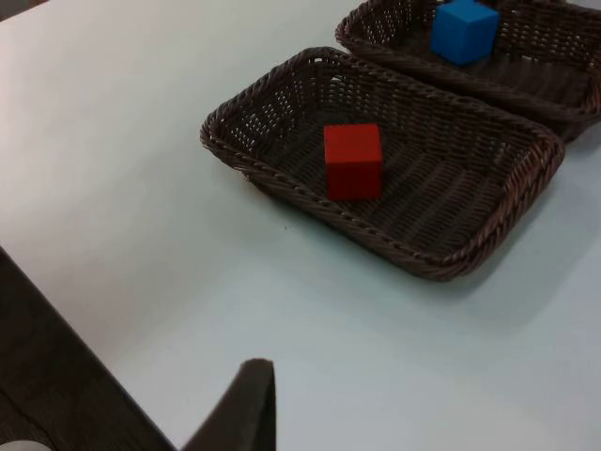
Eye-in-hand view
Question: Please work out how wide the red cube near (353, 150) is. In inches, please. Reply in plain English.
Answer: 1.9 in

Question: Let me know the length of the red cube near (353, 150). In inches, please. Reply in plain English.
Answer: Around 2.7 in long.

Question: Judging from the image, how far is the blue cube near (464, 28) from the red cube near (353, 150) (inches)? Reply in plain English.
Answer: They're about 8.9 in apart.

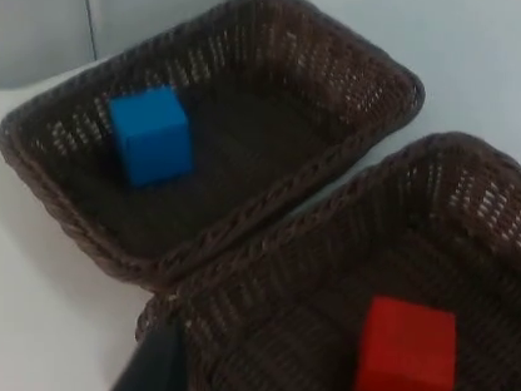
Question: Please work out how wide the blue cube near (149, 120) is. In inches, please. Reply in plain English.
Answer: 2.2 in

Question: Judging from the image, how far is the blue cube near (149, 120) from the red cube near (407, 346) (inches)? Reply in plain English.
Answer: They're about 9.5 in apart.

